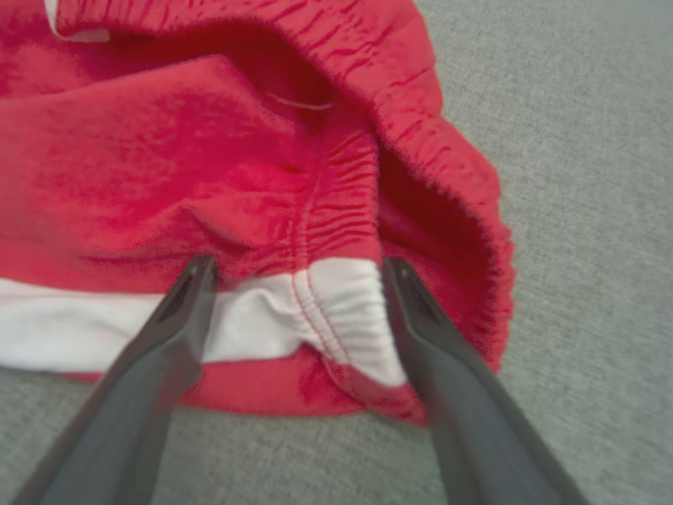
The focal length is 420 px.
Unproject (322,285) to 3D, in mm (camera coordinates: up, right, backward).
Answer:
(-7, -3, -87)

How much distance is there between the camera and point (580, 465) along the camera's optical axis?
93 mm

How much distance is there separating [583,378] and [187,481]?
9.0cm

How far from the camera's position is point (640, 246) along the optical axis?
0.126 meters

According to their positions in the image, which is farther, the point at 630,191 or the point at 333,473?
the point at 630,191

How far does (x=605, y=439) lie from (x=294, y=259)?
7.7 centimetres

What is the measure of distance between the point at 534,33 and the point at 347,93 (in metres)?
0.140

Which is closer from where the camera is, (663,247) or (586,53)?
(663,247)

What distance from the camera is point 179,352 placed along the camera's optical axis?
0.076 meters

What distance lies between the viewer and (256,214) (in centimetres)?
9.8

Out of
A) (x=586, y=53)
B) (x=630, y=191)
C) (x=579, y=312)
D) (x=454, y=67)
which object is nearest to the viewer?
(x=579, y=312)

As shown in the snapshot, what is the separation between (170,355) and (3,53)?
0.115 m

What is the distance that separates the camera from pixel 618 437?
0.320ft

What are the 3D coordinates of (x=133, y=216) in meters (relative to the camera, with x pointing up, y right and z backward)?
(0.009, -0.050, -0.098)

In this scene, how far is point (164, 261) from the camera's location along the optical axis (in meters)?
0.099

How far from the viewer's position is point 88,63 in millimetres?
114

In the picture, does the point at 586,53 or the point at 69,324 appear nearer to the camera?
the point at 69,324

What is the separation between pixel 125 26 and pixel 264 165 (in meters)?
0.055

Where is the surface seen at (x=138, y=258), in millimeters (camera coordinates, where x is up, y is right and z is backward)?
(-2, -49, -97)

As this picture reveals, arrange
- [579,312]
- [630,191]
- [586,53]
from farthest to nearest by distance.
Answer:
[586,53] → [630,191] → [579,312]

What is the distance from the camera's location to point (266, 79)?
0.344ft

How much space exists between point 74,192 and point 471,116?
0.414ft

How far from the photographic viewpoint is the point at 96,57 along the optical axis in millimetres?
114
